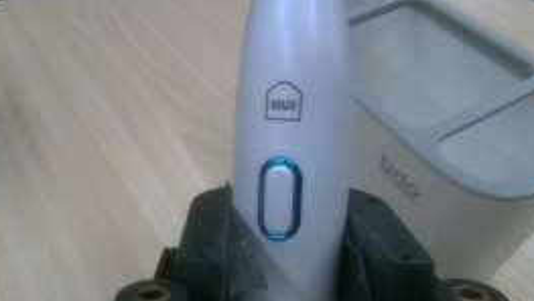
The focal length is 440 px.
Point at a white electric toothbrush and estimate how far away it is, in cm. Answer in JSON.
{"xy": [289, 179], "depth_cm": 8.3}
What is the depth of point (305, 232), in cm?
8.5
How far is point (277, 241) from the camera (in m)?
0.09
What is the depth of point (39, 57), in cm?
38.2
